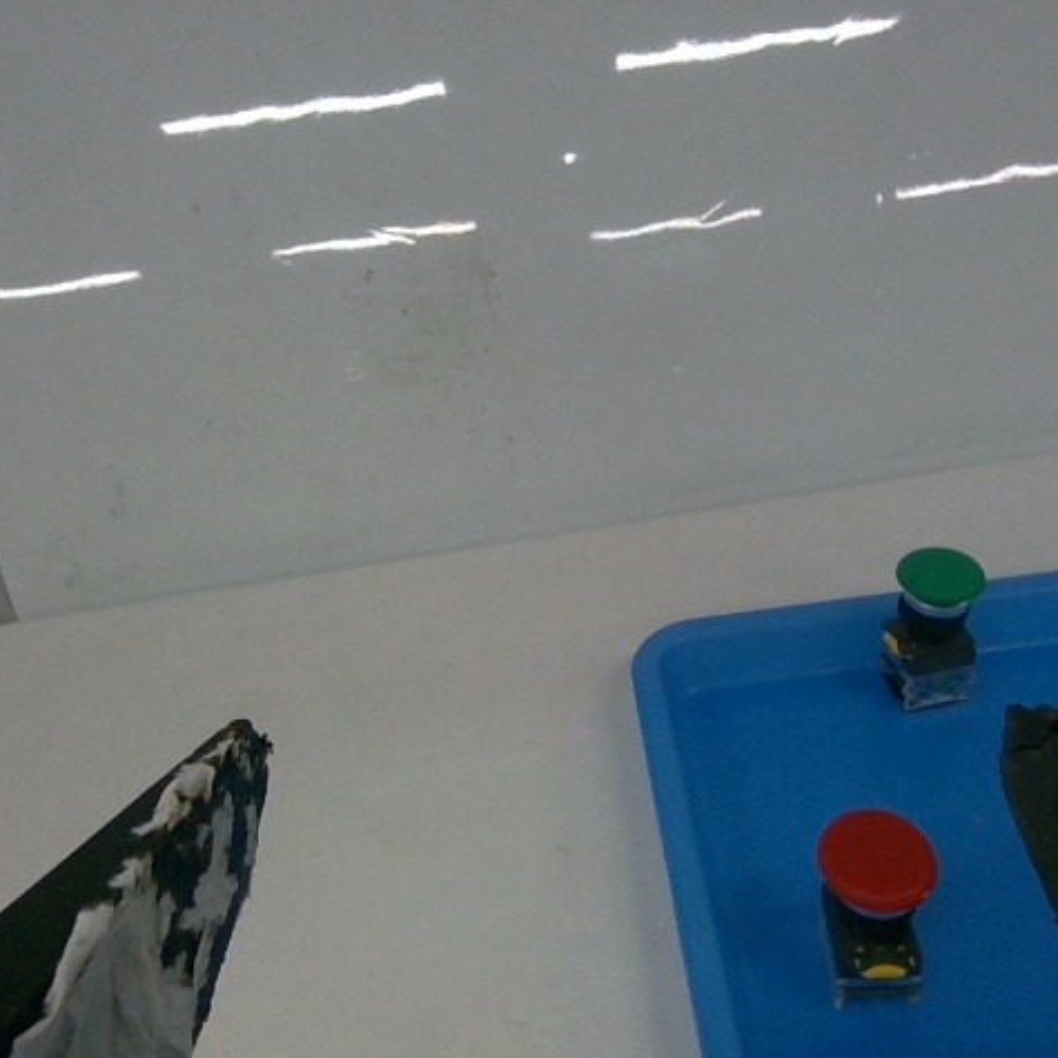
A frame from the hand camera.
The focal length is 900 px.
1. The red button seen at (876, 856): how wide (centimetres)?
About 3.7 centimetres
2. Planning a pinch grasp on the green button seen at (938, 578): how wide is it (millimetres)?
About 37 millimetres
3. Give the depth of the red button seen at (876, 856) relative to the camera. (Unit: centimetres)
About 29.2 centimetres
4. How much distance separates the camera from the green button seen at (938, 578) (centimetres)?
About 40.0 centimetres
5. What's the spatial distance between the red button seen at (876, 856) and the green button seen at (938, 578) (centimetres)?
About 15.2 centimetres
